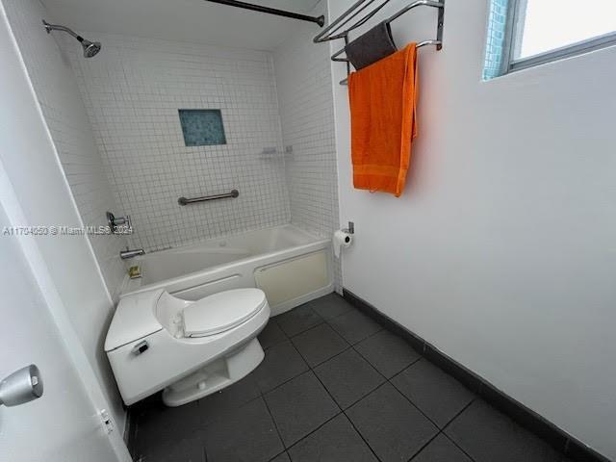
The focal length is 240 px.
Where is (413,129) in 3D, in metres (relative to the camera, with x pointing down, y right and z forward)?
(-0.46, 0.48, 1.11)

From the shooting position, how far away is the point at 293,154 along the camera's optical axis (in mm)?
2344

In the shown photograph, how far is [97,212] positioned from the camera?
4.76 ft

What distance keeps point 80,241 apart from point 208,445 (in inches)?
42.5

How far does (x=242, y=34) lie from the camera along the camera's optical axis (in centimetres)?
190

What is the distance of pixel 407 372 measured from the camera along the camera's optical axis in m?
1.34

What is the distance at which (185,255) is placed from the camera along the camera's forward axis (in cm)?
218

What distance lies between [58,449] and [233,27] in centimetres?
235

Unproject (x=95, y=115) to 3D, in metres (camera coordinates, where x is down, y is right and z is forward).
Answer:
(-0.84, -1.56, 1.78)

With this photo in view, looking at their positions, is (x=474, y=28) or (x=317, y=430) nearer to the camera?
(x=474, y=28)

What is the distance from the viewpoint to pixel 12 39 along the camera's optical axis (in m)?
0.93

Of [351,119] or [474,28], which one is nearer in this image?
[474,28]

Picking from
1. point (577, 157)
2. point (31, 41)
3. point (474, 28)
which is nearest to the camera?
point (577, 157)

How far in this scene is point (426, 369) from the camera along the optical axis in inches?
53.2

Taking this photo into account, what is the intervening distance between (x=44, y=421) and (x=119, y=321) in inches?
26.8

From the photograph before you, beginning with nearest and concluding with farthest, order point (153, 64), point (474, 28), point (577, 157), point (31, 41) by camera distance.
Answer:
point (577, 157) < point (474, 28) < point (31, 41) < point (153, 64)

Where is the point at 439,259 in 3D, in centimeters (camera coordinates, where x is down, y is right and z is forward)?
(14, 66, 122)

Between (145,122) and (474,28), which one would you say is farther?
(145,122)

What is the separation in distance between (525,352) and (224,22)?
8.38 ft

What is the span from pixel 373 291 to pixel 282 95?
1.93 m

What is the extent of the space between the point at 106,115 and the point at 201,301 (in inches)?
62.8

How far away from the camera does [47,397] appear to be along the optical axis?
558 millimetres

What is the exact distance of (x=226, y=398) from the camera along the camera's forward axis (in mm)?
1284
